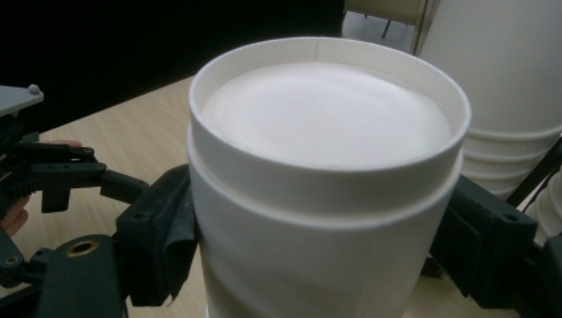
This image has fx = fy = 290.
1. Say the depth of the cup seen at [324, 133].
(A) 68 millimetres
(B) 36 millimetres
(A)
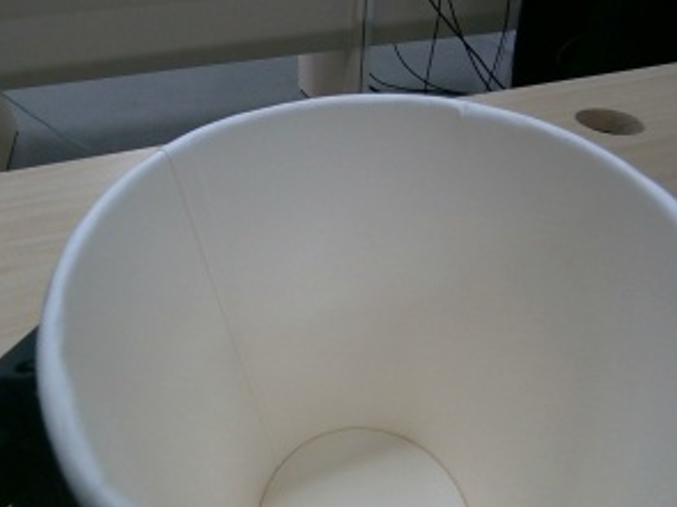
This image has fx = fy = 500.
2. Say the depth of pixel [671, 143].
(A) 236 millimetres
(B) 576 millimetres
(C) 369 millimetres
(C)
